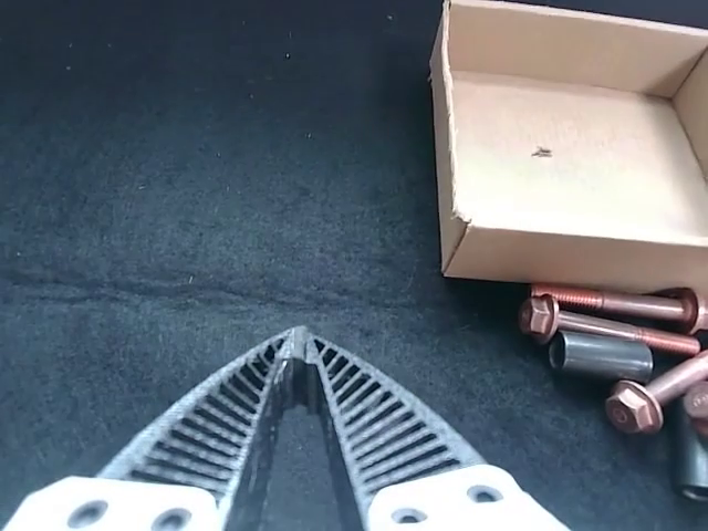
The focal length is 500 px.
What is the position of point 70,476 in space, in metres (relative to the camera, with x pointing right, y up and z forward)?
(-0.079, -0.064, 0.147)

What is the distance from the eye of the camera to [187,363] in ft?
0.555

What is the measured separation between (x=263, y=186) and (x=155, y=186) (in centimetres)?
4.4

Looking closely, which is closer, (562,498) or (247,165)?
(562,498)

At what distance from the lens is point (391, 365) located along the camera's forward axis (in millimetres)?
177

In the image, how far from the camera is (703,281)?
193 mm

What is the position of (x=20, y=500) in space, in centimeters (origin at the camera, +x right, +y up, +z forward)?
(-9.1, -6.9, 14.2)

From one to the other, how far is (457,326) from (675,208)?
0.416 feet

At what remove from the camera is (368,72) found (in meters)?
0.265

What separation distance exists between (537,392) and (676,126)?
0.179m

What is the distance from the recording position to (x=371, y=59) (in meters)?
0.272

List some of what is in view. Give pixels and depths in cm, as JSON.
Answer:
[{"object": "cardboard box", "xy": [553, 249], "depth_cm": 17.5}]

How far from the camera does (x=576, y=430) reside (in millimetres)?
172

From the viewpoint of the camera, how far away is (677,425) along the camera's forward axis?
169 mm

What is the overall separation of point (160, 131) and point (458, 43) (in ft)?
0.508

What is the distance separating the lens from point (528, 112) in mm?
257

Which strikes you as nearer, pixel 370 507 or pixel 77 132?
pixel 370 507

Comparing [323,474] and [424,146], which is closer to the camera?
[323,474]
